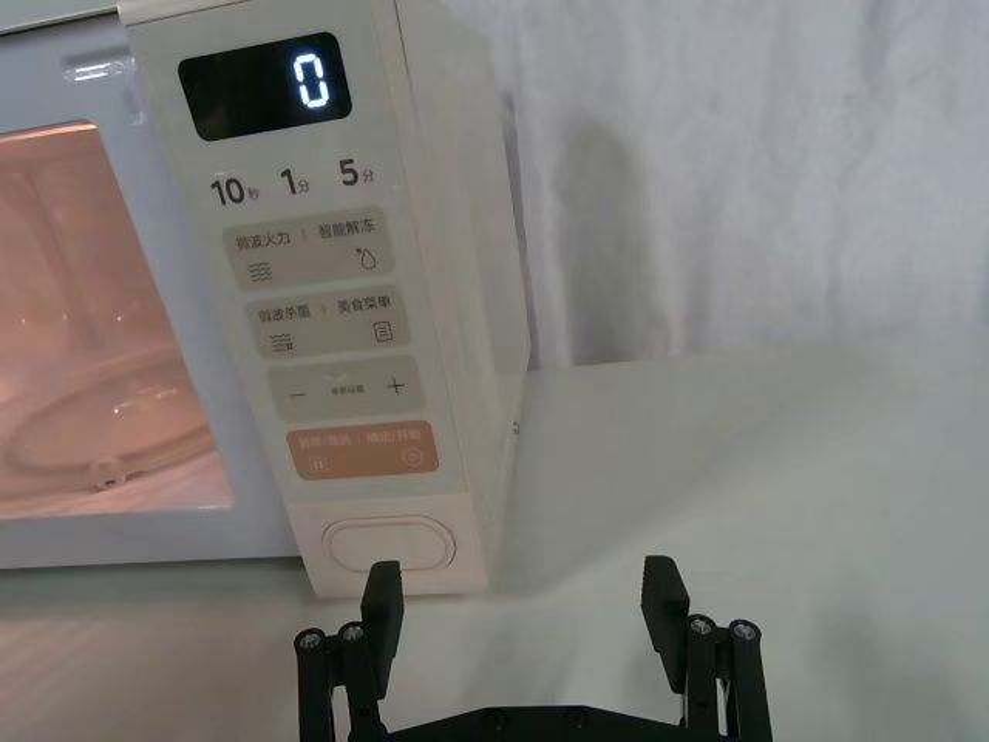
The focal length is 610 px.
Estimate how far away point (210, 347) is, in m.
0.224
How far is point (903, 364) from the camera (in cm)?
42.2
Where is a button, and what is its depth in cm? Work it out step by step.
Position in the image: (421, 541)
Edges: (323, 545), (453, 542)
Apparent span = sqrt((453 - 323)**2 + (545 - 542)**2) = 130 px
True span ~ 5.6 cm
Depth = focal length * true span / apparent span = 610 * 5.6 / 130 = 26.3 cm
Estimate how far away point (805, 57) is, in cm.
46.0
